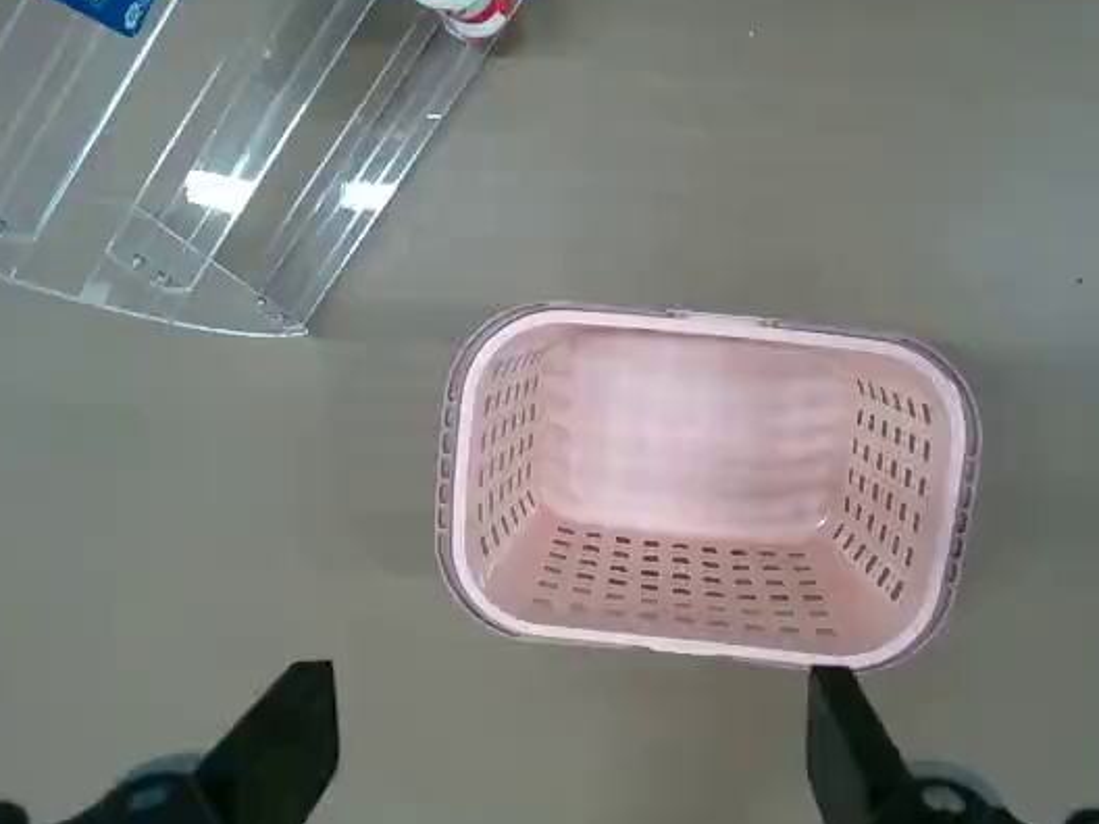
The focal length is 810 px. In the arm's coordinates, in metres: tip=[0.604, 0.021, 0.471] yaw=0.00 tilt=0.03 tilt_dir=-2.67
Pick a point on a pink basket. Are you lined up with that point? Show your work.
Pink basket: pixel (679, 583)
Going straight down, the gripper lands at: (634, 396)
Gap right in the image ≈ 0.032 m
Gap up in the image ≈ -0.122 m
Image right, in the arm's axes = (cos(yaw), sin(yaw)) = (cos(0.00), sin(0.00)) = (1.000, 0.000)
Image up, in the arm's axes = (-sin(yaw), cos(yaw)) = (0.000, 1.000)
Move = gap right × image right + gap up × image up = 0.032 × (1.000, 0.000) + (-0.122) × (0.000, 1.000) = (0.032, -0.122) m
Goal = tip + move = (0.604, 0.021) + (0.032, -0.122) = (0.636, -0.101) m
Distance to move = √(0.032² + (-0.122)²) = 0.126 m
Lined up (within 0.02 m)? 0.126 ≥ 0.02, so no
